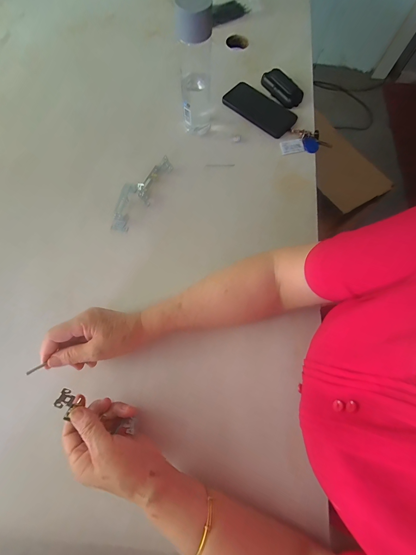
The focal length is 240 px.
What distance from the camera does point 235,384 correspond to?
37.7 cm

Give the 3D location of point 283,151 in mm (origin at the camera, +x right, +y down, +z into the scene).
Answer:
(162, -272, 507)

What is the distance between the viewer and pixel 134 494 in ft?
0.871

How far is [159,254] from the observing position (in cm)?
45.4

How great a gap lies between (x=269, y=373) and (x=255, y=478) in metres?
0.138

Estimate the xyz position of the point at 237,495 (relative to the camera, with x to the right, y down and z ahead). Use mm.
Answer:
(39, 292, 316)

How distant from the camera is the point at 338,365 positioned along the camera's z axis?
26.1cm

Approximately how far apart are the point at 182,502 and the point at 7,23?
111.7 cm

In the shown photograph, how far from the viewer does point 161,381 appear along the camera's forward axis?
36.0 cm

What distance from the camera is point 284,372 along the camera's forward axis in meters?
0.380

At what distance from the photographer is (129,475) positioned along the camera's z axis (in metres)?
0.267

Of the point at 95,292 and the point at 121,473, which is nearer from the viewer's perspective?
the point at 121,473

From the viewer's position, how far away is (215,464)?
1.084 ft

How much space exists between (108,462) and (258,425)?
20.8 centimetres

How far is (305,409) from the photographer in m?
0.285

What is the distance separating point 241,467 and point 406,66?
2.709 m

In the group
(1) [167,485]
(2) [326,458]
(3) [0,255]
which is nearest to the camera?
(2) [326,458]

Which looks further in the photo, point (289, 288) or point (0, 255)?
point (0, 255)

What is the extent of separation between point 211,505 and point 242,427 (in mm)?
97

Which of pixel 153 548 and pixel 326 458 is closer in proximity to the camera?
pixel 326 458

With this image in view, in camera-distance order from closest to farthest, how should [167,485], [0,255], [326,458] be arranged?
[326,458] < [167,485] < [0,255]

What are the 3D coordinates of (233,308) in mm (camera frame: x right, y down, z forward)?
(40, 48, 362)

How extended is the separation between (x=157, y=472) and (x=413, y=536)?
9.64 inches
